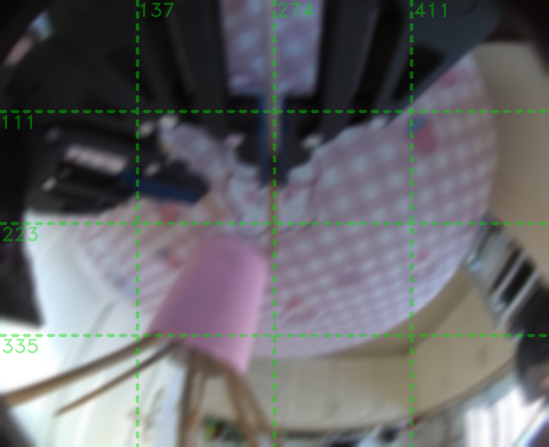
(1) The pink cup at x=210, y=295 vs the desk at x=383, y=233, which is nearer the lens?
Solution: The pink cup.
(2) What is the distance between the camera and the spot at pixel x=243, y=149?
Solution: 8.9 cm.
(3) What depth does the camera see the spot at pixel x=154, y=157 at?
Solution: 9.0 cm.
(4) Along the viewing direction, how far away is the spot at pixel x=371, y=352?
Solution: 160.4 cm.
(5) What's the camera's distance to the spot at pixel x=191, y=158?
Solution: 15.5 cm.
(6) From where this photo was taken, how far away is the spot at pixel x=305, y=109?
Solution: 6.7 cm.
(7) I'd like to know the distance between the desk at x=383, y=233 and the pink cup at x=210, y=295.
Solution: 15.0 cm.
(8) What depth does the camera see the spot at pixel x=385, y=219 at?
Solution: 16.2 cm.
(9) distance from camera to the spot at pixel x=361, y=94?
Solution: 6.1 cm.
